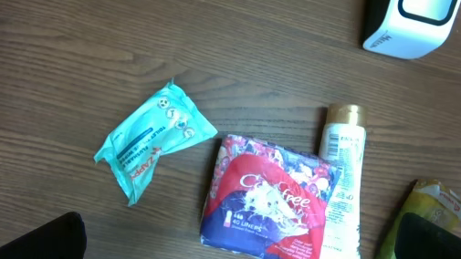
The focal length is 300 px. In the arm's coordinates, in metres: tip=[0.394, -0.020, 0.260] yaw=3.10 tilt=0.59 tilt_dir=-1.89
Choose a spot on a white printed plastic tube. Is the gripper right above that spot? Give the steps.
White printed plastic tube: pixel (344, 131)
Going straight down, the gripper lands at: (192, 176)
Offset right in the image ≈ 0.169 m
Offset up in the image ≈ 0.055 m
Image right, in the arm's axes = (cos(yaw), sin(yaw)) = (cos(3.10), sin(3.10)) = (-0.999, 0.042)
Image up, in the arm's axes = (-sin(yaw), cos(yaw)) = (-0.042, -0.999)
Move = offset right × image right + offset up × image up = 0.169 × (-0.999, 0.042) + 0.055 × (-0.042, -0.999) = (-0.171, -0.048) m
Target = tip + move = (0.394, -0.020) + (-0.171, -0.048) = (0.223, -0.068) m
Length of the move = √((-0.171)² + (-0.048)²) = 0.178 m
Lined up (within 0.02 m)? 0.178 ≥ 0.02, so no
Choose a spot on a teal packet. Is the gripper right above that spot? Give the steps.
Teal packet: pixel (167, 127)
Going straight down, the gripper lands at: (192, 176)
Offset right in the image ≈ -0.030 m
Offset up in the image ≈ 0.056 m
Image right, in the arm's axes = (cos(yaw), sin(yaw)) = (cos(3.10), sin(3.10)) = (-0.999, 0.042)
Image up, in the arm's axes = (-sin(yaw), cos(yaw)) = (-0.042, -0.999)
Move = offset right × image right + offset up × image up = -0.030 × (-0.999, 0.042) + 0.056 × (-0.042, -0.999) = (0.028, -0.057) m
Target = tip + move = (0.394, -0.020) + (0.028, -0.057) = (0.422, -0.077) m
Length of the move = √(0.028² + (-0.057)²) = 0.064 m
Lined up (within 0.02 m)? 0.064 ≥ 0.02, so no
